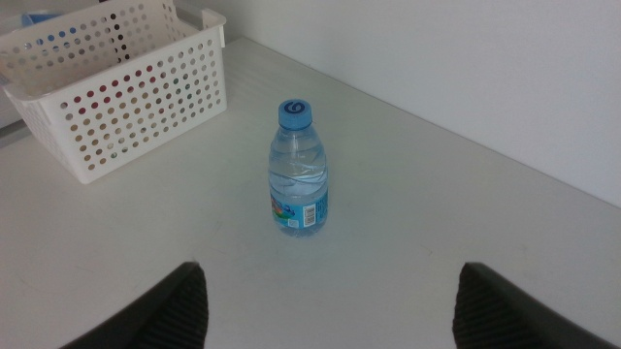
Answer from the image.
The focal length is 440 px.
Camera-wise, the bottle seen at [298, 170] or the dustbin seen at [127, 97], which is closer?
The bottle.

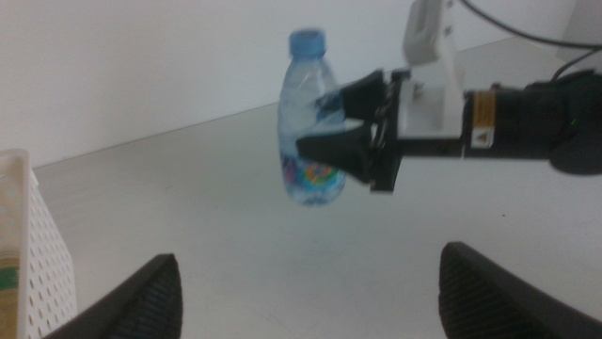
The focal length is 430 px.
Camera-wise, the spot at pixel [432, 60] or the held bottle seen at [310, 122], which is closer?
The spot at pixel [432, 60].

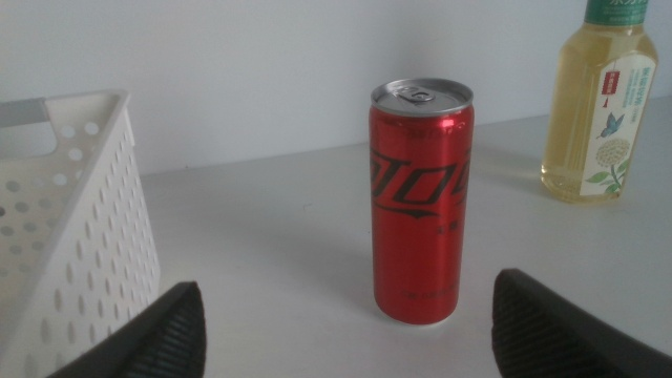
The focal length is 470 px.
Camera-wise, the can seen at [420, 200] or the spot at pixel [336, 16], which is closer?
The can seen at [420, 200].

